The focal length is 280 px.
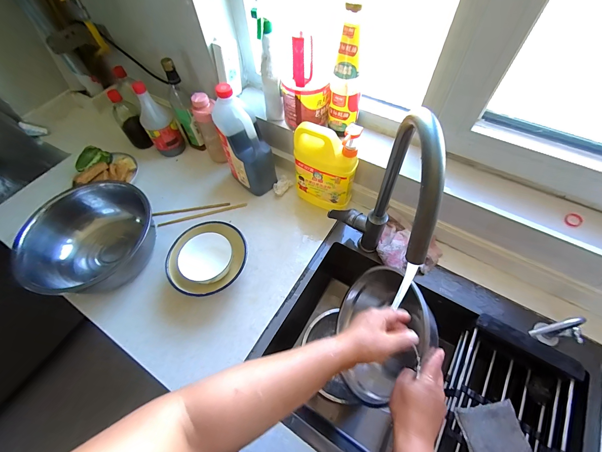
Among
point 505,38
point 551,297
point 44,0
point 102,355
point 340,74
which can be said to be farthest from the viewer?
point 102,355

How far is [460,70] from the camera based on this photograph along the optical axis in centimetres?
49.4

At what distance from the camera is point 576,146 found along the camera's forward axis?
525mm

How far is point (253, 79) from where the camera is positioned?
2.692 feet

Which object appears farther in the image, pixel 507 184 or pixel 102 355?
pixel 102 355

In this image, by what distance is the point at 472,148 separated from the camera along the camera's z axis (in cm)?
59.1

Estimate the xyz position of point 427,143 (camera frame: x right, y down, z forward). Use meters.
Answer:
(0.132, -0.086, 0.287)

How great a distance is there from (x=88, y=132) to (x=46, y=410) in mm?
1343

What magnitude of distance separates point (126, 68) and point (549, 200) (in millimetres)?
1181

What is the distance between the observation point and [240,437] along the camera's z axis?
30.1 cm

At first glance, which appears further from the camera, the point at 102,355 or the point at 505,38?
the point at 102,355

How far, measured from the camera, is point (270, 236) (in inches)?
28.27

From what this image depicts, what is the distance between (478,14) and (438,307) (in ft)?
1.852

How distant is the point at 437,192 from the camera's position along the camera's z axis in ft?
0.930

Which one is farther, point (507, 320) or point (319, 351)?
point (507, 320)

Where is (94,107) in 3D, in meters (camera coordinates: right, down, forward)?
(-0.804, -0.459, 1.071)

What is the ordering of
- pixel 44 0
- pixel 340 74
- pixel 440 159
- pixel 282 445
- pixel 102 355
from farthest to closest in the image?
pixel 102 355, pixel 44 0, pixel 340 74, pixel 282 445, pixel 440 159

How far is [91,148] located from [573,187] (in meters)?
1.250

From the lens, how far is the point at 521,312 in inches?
23.87

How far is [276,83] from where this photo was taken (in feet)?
2.112

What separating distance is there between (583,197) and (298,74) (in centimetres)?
62.6

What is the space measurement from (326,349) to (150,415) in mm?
197

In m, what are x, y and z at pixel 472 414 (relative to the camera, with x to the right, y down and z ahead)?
(0.350, 0.385, 0.562)
